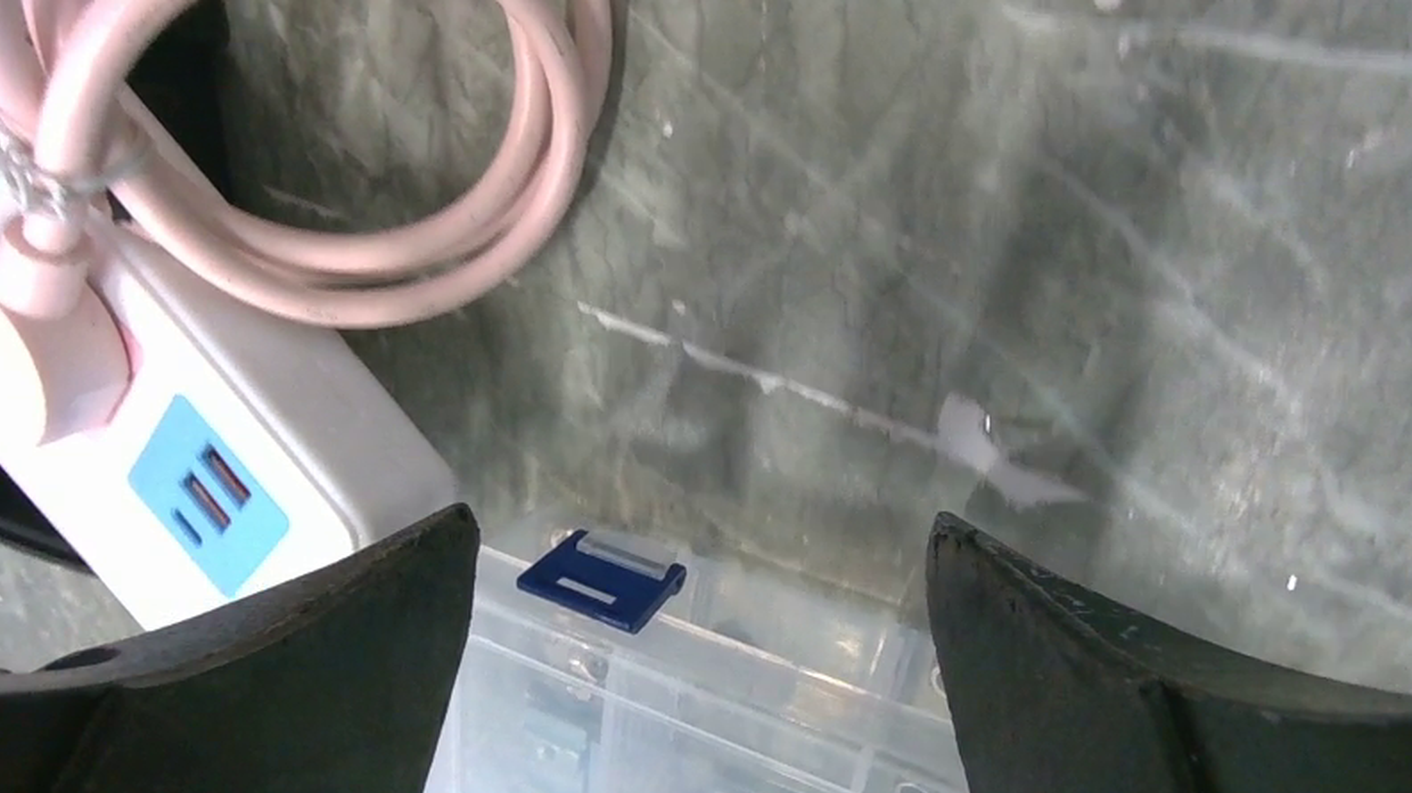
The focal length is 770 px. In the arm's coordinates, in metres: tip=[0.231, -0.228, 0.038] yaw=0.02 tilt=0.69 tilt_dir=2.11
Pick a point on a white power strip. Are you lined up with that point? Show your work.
White power strip: at (259, 464)
Where the gripper would land if lowered straight down: (753, 475)
Gap right in the image ≈ -0.075 m
Gap up in the image ≈ 0.012 m
Image right, in the arm's axes = (cos(yaw), sin(yaw)) = (cos(0.02), sin(0.02)) = (1.000, 0.020)
Image up, in the arm's axes = (-sin(yaw), cos(yaw)) = (-0.020, 1.000)
Move = gap right × image right + gap up × image up = -0.075 × (1.000, 0.020) + 0.012 × (-0.020, 1.000) = (-0.075, 0.011) m
Goal = tip + move = (0.231, -0.228) + (-0.075, 0.011) = (0.156, -0.217) m
Length of the move = √((-0.075)² + 0.011²) = 0.076 m
Lined up (within 0.02 m)? 0.076 ≥ 0.02, so no
